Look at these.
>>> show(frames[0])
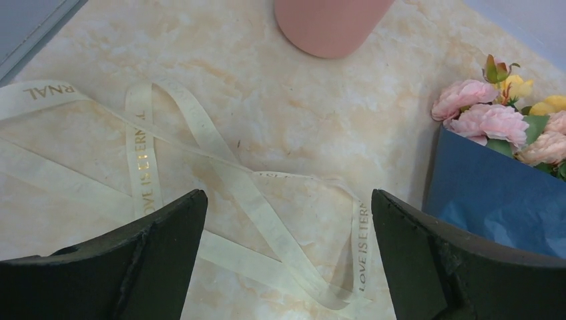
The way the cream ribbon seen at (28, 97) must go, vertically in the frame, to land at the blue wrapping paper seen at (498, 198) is down.
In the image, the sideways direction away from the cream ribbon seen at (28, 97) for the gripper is right.
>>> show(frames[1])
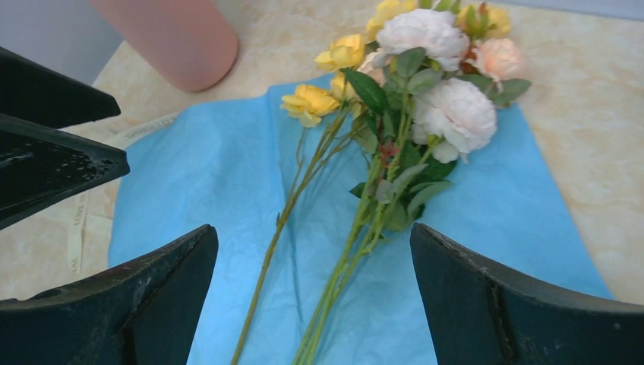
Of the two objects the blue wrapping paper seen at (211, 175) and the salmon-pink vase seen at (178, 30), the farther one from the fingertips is the salmon-pink vase.
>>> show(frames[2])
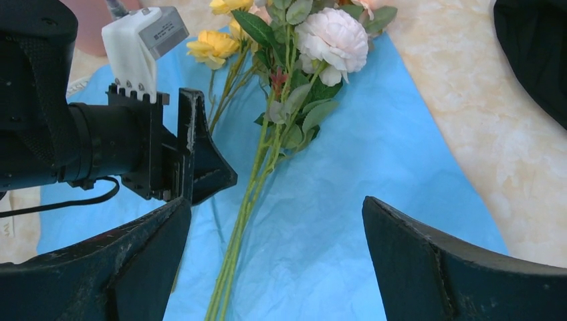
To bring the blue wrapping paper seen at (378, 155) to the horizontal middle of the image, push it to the left.
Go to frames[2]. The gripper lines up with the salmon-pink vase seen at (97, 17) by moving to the left.
